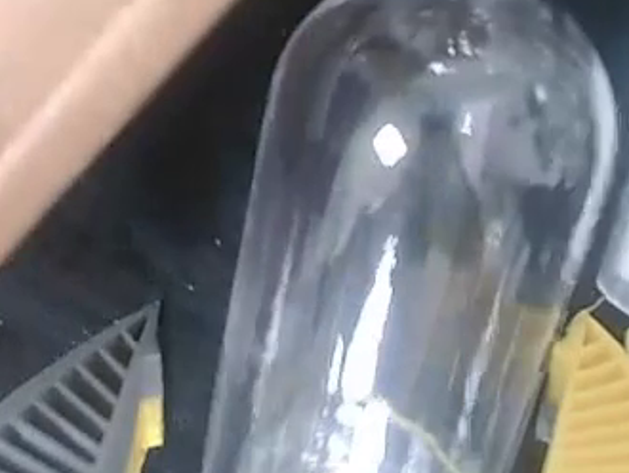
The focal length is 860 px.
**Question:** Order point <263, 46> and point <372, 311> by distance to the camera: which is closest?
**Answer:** point <372, 311>

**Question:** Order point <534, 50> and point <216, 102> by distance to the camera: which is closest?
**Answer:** point <534, 50>

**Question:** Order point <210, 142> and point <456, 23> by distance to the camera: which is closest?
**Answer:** point <456, 23>

